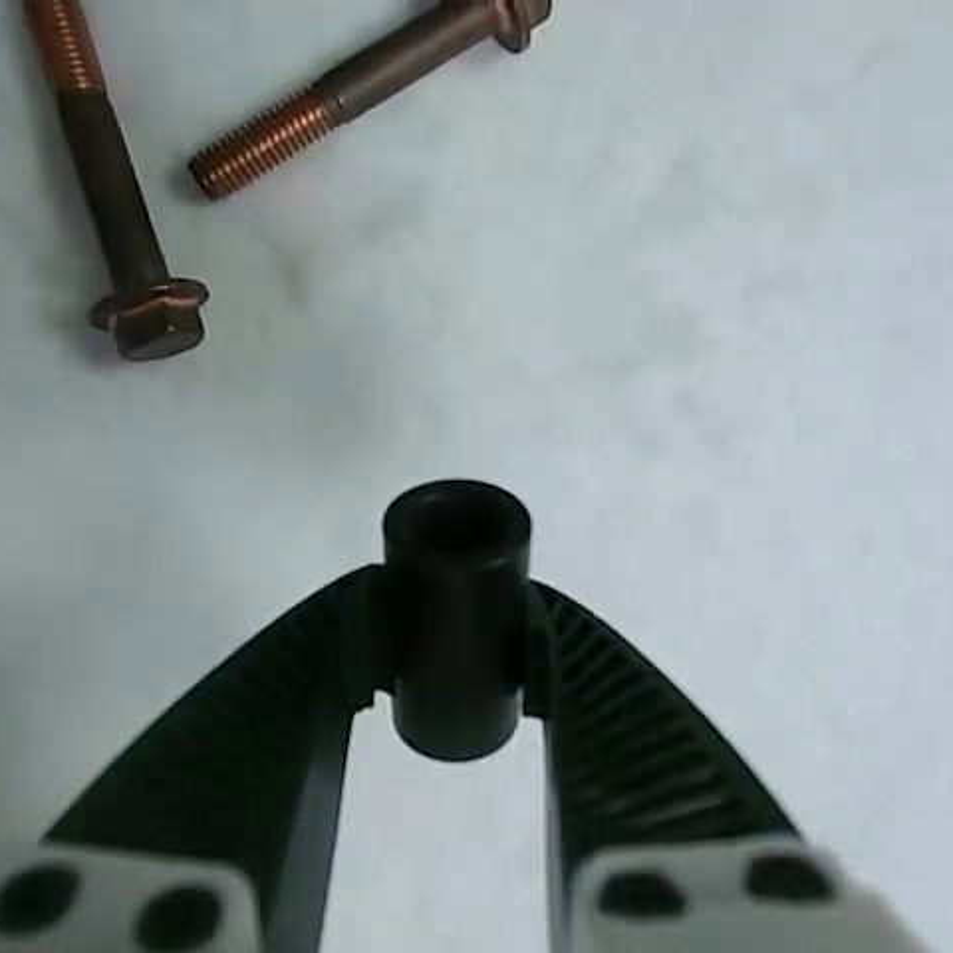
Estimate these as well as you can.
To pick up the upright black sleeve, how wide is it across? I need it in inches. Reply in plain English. The true width of the upright black sleeve is 0.8in.
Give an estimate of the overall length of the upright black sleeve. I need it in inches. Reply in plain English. A ruler laid along the upright black sleeve would read about 1.6in.
